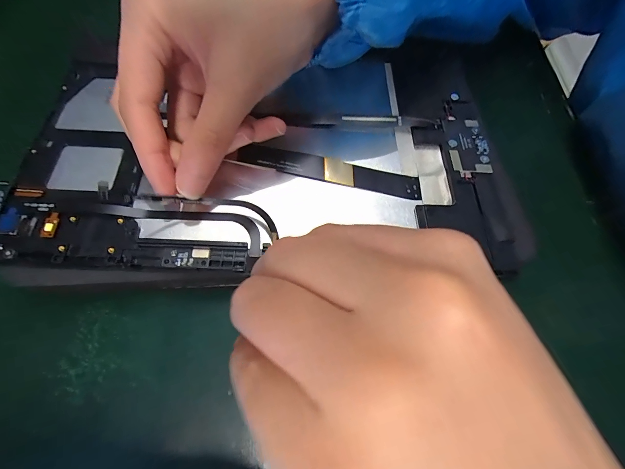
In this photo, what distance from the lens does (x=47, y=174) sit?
15.3 centimetres

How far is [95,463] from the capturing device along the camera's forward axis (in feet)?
0.400

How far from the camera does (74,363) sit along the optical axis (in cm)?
13.7

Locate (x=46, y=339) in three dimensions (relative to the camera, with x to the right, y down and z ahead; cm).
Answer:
(-12.2, 4.8, 13.9)

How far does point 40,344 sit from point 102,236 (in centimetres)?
5.7

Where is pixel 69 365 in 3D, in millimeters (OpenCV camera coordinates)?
(-109, 58, 136)

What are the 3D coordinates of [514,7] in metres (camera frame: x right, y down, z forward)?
(0.133, -0.151, 0.211)

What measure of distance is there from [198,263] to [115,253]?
37mm

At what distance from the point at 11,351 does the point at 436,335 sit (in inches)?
6.96

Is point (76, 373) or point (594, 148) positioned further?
point (594, 148)

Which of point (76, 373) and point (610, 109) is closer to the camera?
point (76, 373)

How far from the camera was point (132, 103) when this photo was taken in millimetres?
122

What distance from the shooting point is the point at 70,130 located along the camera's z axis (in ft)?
0.532

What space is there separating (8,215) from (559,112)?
0.335 metres

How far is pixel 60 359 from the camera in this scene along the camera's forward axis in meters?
0.137

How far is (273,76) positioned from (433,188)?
0.095 m

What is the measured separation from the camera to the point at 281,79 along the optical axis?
0.138 m

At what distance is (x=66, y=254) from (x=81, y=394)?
0.061 metres

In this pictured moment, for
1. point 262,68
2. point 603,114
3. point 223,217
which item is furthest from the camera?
point 603,114

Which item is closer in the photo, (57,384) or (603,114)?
(57,384)

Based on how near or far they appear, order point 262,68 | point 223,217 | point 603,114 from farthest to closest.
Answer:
point 603,114 → point 223,217 → point 262,68

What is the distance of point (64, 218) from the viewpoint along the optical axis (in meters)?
0.138

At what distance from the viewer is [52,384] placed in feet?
0.434
